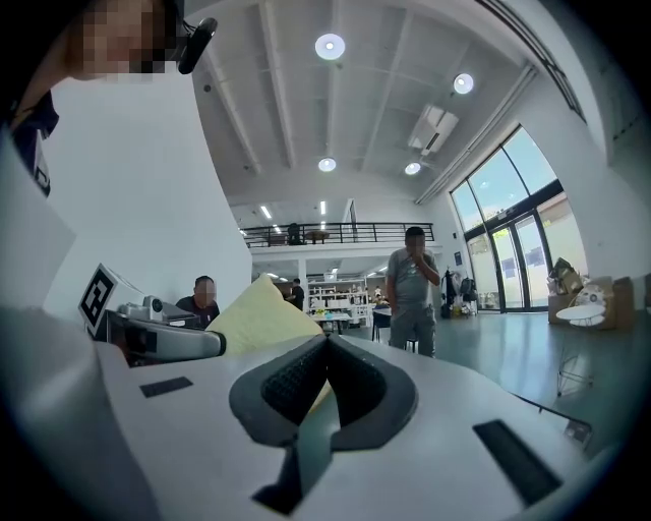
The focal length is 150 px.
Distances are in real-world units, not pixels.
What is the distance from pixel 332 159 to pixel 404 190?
10.671ft

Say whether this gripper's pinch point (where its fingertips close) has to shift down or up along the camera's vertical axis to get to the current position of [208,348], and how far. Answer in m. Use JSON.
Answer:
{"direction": "down", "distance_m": 0.027}

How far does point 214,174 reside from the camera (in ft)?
5.456

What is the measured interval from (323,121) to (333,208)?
9.885 feet

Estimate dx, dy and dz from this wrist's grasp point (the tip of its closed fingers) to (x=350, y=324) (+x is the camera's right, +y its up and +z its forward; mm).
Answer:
(693, -1887, 4238)

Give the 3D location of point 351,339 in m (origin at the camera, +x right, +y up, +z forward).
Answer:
(0.016, -0.054, 0.097)

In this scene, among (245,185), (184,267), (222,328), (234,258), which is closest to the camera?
(222,328)

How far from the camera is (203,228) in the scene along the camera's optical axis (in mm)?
1534

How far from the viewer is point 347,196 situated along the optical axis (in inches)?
210.17

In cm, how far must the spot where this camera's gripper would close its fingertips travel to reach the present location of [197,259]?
194.4

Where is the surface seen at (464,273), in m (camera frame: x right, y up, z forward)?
(4.170, -0.435, 3.761)

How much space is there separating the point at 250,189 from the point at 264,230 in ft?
5.289

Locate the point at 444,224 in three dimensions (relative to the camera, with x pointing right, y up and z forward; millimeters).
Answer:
(4091, 1215, 4575)

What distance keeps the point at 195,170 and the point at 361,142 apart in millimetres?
4847

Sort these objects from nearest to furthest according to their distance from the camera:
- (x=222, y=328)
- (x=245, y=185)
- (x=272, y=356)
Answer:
(x=272, y=356)
(x=222, y=328)
(x=245, y=185)

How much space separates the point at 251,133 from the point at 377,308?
5955mm

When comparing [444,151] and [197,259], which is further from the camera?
[444,151]

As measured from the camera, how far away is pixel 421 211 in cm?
538.1

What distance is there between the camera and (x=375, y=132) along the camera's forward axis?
147.95 inches

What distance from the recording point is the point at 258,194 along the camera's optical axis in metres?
5.072

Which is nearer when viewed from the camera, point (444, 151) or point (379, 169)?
point (444, 151)

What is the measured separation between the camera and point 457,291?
3650 millimetres

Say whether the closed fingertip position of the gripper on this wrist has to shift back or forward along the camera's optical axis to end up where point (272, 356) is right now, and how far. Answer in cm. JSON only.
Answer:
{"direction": "back", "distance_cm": 3.6}

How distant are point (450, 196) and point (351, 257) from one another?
413.2 cm

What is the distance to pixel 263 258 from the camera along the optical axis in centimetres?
482.7

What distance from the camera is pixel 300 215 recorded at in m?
6.014

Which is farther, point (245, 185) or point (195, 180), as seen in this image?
point (245, 185)
